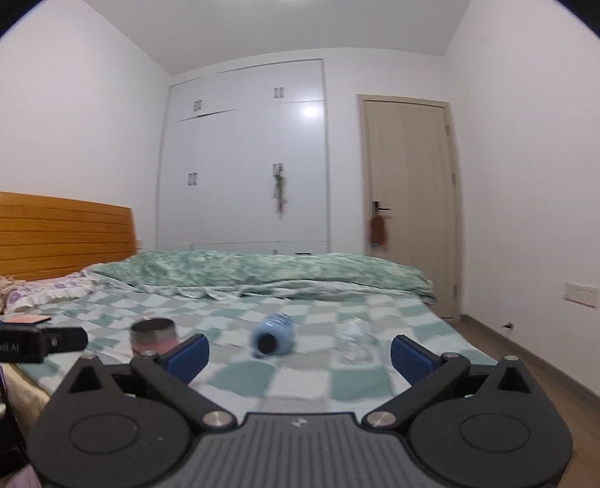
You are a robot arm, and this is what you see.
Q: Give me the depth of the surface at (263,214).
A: 240 centimeters
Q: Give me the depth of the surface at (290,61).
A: 224 centimeters
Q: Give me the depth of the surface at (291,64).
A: 224 centimeters
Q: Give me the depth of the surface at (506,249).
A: 157 centimeters
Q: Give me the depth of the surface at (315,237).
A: 236 centimeters
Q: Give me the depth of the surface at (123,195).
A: 201 centimeters
